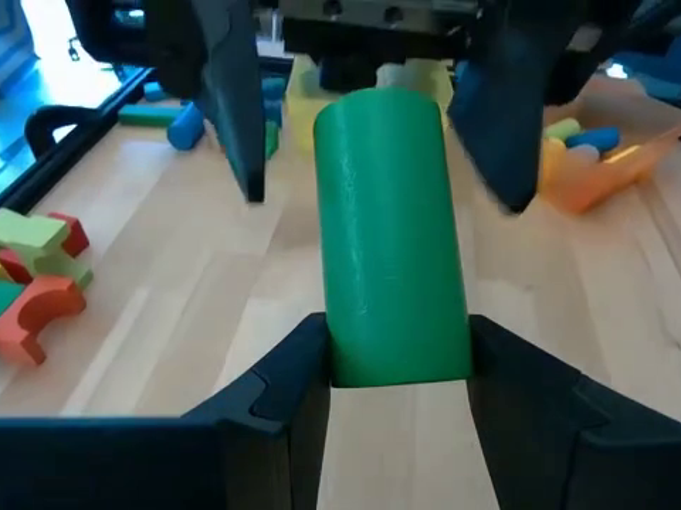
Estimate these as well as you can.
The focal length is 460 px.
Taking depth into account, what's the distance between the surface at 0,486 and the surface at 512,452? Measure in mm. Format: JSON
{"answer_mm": 71}

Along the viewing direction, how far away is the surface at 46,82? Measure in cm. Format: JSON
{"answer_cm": 254.9}

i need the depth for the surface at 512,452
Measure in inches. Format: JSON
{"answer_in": 3.0}

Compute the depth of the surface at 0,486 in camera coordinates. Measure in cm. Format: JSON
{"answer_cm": 3.6}

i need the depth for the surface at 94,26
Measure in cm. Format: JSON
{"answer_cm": 15.3}

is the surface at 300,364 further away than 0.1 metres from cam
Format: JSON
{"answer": false}

